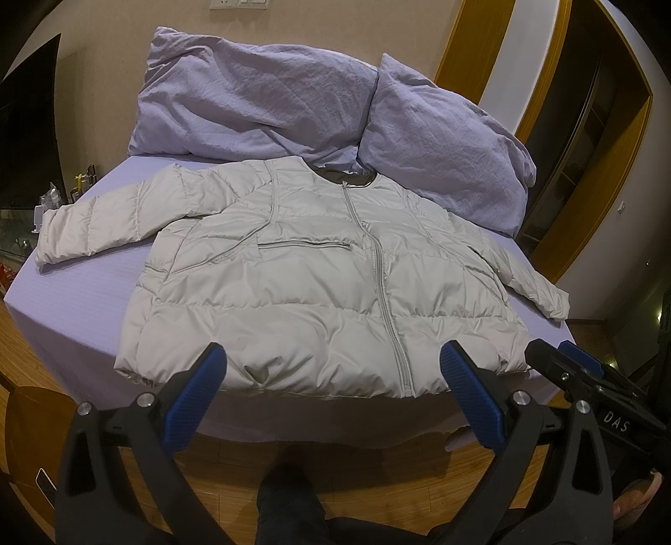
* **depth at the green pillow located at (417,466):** green pillow not found
* **estimated depth of the spot at (499,130):** 0.575 meters
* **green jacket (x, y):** not in view
* **camera range to the spot at (512,241):** 0.682 meters
* **the jacket located at (319,272) distance from viewpoint:** 0.280 meters
